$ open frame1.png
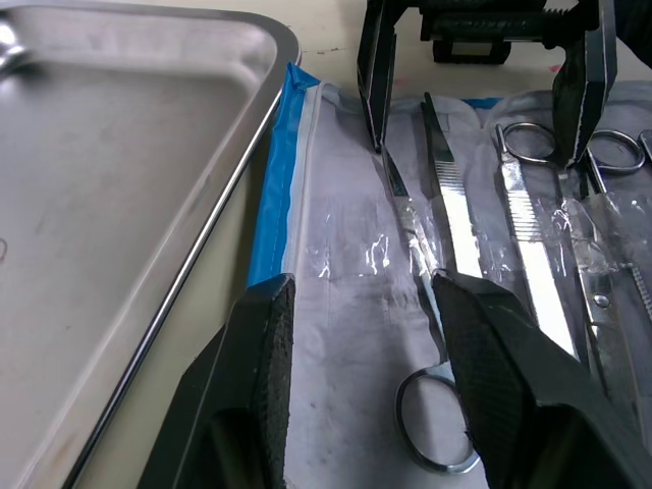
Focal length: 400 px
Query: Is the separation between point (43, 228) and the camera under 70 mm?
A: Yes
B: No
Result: B: No
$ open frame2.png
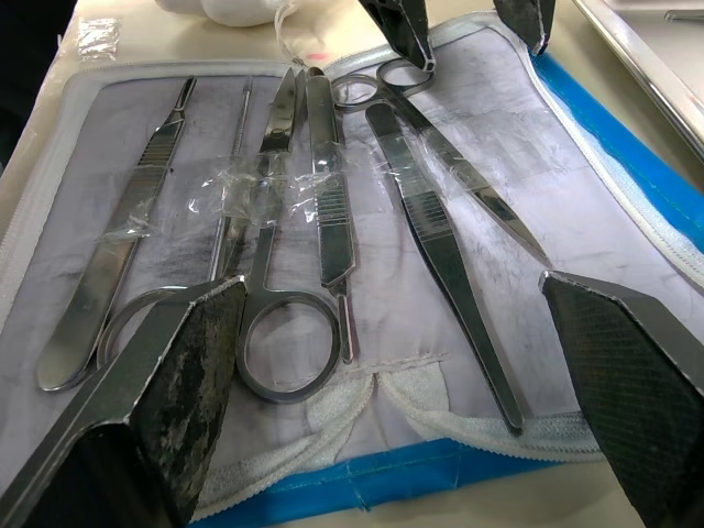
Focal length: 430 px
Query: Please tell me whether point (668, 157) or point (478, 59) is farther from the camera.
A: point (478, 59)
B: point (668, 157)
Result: A: point (478, 59)
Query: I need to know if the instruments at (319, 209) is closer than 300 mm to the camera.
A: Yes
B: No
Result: A: Yes
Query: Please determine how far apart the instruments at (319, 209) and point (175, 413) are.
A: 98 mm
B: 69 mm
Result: B: 69 mm
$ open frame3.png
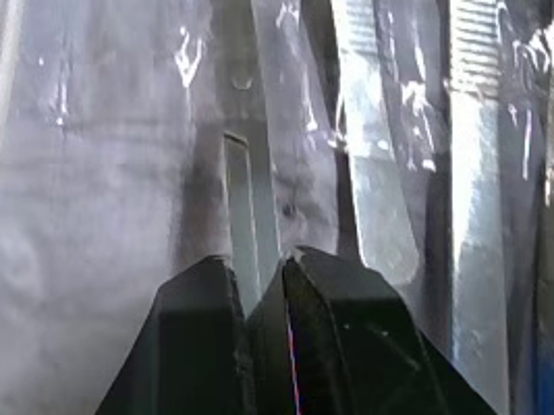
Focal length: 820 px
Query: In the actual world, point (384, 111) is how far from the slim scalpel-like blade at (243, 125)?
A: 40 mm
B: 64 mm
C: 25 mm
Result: C: 25 mm
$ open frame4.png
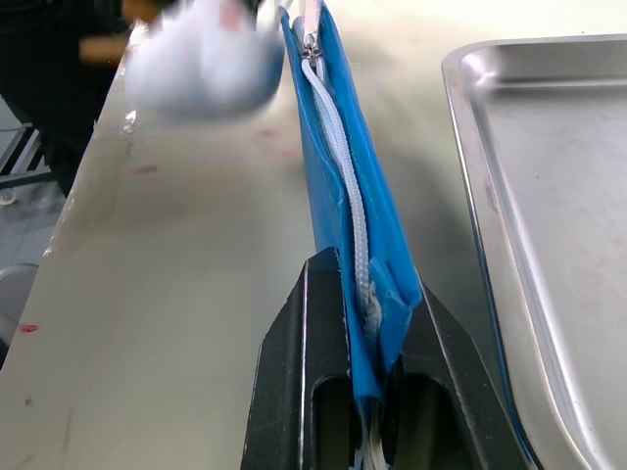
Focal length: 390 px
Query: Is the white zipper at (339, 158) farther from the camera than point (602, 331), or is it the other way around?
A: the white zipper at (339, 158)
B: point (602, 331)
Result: B: point (602, 331)
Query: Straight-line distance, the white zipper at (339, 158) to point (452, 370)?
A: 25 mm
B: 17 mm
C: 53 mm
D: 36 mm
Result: C: 53 mm
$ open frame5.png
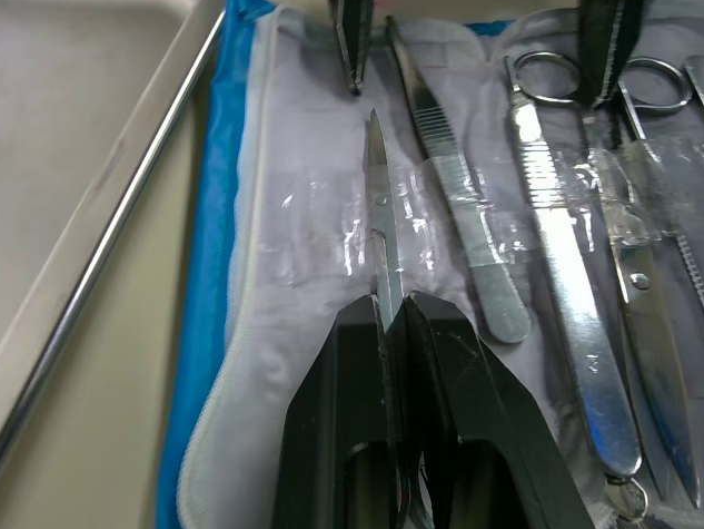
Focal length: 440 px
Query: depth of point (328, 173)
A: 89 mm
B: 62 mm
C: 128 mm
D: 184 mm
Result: C: 128 mm
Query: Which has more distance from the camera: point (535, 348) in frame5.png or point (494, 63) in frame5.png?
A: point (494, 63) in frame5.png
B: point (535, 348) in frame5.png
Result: A: point (494, 63) in frame5.png
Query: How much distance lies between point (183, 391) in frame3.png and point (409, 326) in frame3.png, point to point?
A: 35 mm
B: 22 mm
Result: B: 22 mm
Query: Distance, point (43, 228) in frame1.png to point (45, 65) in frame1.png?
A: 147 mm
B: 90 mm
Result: A: 147 mm
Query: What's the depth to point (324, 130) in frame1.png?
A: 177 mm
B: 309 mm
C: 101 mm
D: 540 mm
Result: A: 177 mm
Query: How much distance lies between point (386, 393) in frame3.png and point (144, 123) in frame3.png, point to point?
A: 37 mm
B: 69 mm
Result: B: 69 mm
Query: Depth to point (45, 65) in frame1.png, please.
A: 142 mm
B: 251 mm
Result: B: 251 mm
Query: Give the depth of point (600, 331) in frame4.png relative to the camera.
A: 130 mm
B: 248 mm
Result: A: 130 mm
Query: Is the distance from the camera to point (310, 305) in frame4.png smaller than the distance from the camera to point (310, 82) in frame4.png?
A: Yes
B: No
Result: A: Yes
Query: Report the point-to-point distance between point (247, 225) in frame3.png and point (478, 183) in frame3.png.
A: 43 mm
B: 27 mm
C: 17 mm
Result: A: 43 mm
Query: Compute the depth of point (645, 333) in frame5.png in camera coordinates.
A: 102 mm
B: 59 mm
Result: A: 102 mm
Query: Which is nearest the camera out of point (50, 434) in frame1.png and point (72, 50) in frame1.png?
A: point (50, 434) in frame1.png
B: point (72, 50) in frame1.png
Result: A: point (50, 434) in frame1.png
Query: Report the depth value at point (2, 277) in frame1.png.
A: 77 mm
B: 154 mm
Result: B: 154 mm
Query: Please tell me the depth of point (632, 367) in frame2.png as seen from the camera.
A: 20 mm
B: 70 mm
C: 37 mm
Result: B: 70 mm
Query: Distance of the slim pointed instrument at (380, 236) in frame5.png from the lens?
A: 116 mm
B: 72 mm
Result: A: 116 mm
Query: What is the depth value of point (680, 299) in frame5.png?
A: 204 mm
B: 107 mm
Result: B: 107 mm
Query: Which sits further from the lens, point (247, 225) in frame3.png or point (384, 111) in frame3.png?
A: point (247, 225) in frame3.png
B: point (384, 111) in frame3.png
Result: B: point (384, 111) in frame3.png
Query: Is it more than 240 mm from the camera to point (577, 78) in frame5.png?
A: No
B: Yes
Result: A: No
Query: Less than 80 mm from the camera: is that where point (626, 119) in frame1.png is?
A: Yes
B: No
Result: B: No
